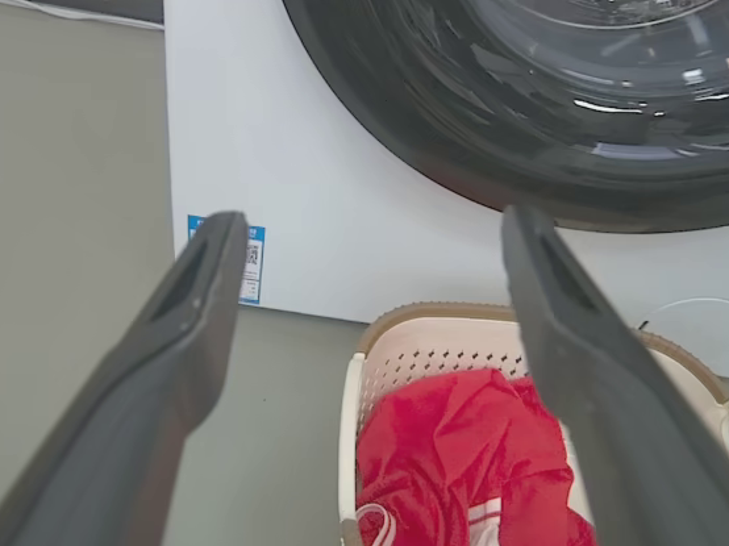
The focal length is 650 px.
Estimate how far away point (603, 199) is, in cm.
48.8
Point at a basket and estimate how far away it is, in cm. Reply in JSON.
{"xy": [429, 338], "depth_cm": 52.6}
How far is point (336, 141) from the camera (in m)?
0.521
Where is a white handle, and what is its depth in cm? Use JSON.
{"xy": [353, 371], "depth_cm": 46.1}
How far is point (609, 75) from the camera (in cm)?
46.9
